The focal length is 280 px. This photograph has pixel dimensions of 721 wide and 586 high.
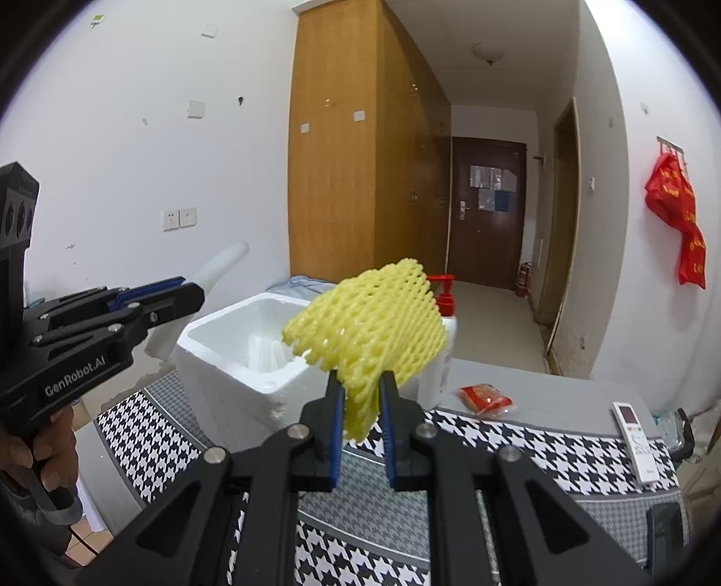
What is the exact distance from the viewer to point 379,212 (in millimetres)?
1426

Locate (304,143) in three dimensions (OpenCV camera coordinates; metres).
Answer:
(-0.330, -0.965, 1.405)

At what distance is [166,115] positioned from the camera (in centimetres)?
73.6

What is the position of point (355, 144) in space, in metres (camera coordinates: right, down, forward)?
(-0.029, -0.860, 1.288)

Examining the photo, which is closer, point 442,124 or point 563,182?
point 563,182

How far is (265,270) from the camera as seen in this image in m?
1.536

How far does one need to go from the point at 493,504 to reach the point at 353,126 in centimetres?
157.0

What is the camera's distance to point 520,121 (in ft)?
8.419

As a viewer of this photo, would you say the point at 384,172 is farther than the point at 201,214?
Yes

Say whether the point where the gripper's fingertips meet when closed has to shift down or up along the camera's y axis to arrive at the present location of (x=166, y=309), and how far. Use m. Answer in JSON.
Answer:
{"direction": "up", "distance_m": 0.035}

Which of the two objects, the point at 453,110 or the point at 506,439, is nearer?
the point at 506,439

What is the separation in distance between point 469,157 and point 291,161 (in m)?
2.695

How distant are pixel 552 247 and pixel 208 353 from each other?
2.779m

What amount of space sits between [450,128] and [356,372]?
13.095 feet

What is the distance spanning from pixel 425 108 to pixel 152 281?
93.79 inches

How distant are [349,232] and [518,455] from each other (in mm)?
1494

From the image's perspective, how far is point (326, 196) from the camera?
146.4 cm

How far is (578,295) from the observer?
134.9cm

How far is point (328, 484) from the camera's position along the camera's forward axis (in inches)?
2.52

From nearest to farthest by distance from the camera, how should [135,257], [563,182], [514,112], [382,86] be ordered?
1. [135,257]
2. [382,86]
3. [563,182]
4. [514,112]

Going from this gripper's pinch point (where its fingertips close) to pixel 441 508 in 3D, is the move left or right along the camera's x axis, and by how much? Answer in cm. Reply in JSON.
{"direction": "right", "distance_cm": 1.7}

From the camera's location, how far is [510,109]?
8.424 ft

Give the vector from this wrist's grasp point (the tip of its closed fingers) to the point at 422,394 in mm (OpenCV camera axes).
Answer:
(88, 91, 253)

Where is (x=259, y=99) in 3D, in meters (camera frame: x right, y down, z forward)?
(-0.562, -1.153, 1.142)

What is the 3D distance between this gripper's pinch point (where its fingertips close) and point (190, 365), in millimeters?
203

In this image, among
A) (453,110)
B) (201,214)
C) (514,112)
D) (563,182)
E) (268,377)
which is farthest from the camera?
(453,110)

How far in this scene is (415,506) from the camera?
236 millimetres
